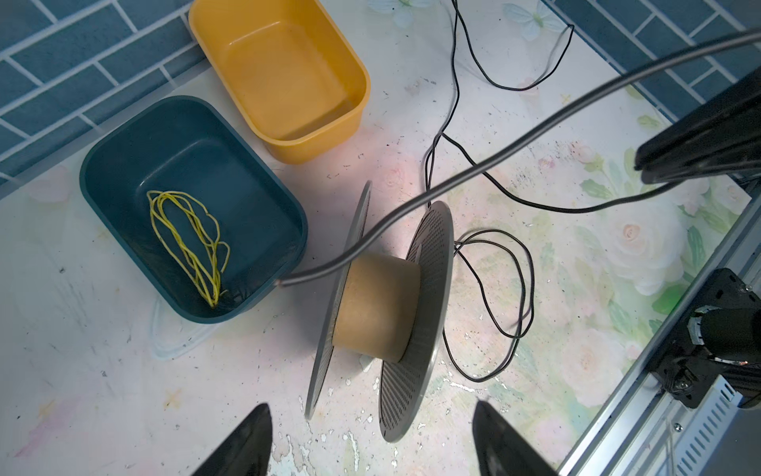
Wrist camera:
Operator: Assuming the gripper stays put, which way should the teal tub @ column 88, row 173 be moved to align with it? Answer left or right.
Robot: Right.
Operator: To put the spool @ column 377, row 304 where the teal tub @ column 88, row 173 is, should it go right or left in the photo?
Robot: Left.
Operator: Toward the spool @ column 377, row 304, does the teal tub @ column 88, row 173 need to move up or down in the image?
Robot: Down.
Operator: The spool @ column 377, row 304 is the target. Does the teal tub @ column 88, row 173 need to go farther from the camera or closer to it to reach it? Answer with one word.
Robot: Closer.
